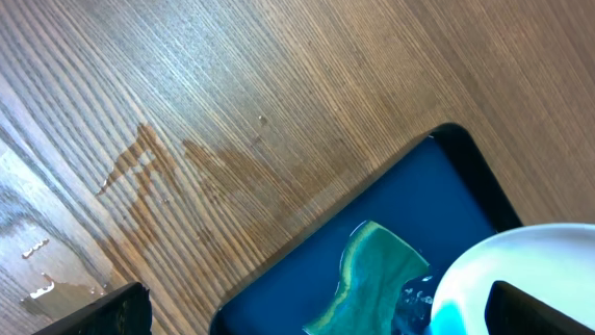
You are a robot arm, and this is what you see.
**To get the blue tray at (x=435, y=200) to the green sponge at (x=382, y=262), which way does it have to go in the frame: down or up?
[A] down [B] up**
A

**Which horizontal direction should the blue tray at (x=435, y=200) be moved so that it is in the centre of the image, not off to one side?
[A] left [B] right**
A

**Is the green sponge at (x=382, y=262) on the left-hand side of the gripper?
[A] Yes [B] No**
B

